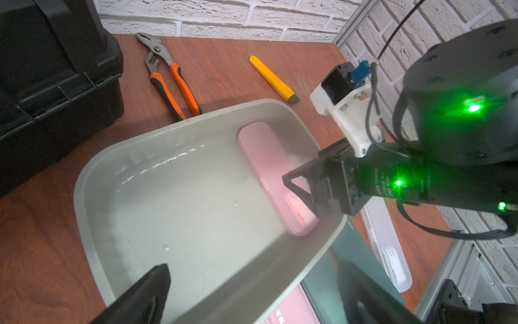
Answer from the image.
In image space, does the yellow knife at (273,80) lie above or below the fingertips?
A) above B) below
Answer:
A) above
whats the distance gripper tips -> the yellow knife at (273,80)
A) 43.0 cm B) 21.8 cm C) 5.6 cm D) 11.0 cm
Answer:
A) 43.0 cm
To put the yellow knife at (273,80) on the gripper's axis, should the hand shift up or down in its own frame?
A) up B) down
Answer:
A) up
